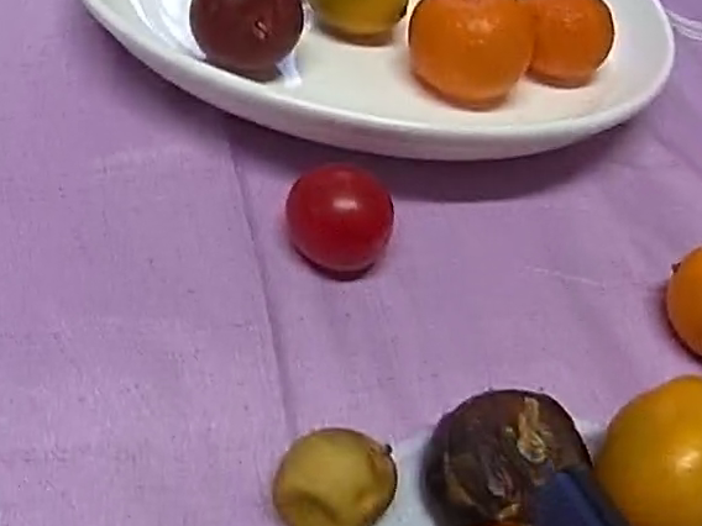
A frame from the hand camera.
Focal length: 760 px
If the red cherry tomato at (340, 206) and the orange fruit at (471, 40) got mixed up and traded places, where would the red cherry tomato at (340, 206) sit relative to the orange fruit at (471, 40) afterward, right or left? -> right
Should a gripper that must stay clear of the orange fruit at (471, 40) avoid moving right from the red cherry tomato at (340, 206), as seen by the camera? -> yes
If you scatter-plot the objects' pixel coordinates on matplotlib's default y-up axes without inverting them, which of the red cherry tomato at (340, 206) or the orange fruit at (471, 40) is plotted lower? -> the orange fruit
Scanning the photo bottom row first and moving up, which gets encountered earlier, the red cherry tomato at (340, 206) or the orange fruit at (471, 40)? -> the red cherry tomato
